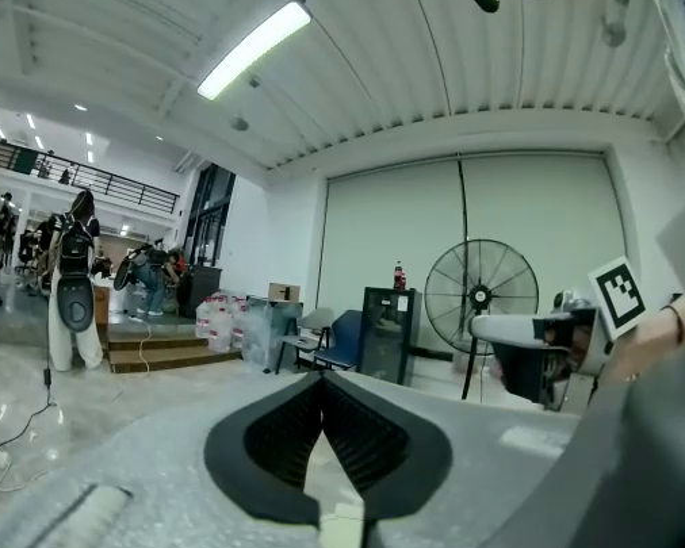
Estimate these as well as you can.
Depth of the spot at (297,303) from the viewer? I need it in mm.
2402
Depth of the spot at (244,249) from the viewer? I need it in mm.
3323
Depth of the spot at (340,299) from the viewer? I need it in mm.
2556
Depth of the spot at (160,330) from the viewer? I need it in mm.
1882
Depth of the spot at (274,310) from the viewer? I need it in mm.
2102
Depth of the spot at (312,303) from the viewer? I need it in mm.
2663
